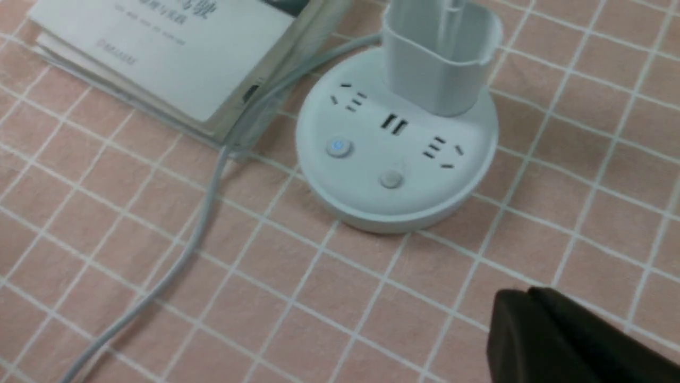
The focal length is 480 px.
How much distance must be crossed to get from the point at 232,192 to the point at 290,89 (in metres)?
0.093

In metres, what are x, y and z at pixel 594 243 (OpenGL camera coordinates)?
(0.158, -0.028, -0.313)

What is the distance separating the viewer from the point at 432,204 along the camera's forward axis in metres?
0.302

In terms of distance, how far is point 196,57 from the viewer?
345 mm

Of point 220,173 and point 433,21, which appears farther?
point 220,173

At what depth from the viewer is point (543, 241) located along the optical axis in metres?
0.316

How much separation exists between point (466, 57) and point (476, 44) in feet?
0.037

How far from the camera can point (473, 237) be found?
32.1 cm

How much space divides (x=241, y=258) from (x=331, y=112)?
11.7 centimetres

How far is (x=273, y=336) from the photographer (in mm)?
307

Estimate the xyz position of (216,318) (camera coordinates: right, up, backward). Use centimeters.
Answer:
(-8.7, -7.7, -31.4)

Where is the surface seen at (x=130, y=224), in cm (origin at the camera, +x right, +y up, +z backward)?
(-15.5, -1.7, -34.3)

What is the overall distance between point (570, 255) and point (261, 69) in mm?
245

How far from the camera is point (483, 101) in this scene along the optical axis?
323mm

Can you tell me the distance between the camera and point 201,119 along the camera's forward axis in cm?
32.6

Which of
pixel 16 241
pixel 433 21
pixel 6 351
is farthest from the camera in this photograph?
pixel 16 241

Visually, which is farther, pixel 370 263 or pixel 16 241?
pixel 16 241

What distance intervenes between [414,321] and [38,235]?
271mm

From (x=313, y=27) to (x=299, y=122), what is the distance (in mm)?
89

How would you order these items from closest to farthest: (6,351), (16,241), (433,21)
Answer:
1. (433,21)
2. (6,351)
3. (16,241)

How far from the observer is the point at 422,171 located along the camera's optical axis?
1.009ft

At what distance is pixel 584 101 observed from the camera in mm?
351

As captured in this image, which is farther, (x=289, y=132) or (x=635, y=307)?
(x=289, y=132)
